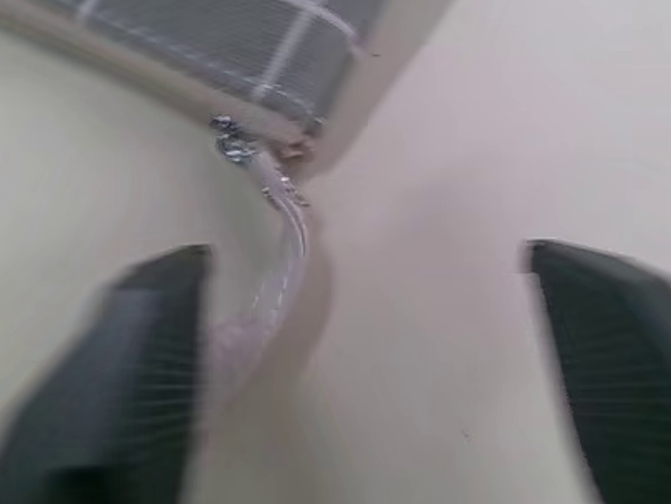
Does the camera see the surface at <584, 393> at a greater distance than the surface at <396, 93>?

No.

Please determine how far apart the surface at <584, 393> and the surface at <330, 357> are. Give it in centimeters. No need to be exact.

5

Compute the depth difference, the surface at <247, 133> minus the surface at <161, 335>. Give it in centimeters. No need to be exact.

6

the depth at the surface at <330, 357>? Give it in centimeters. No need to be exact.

12

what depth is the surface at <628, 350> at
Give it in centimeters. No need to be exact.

8

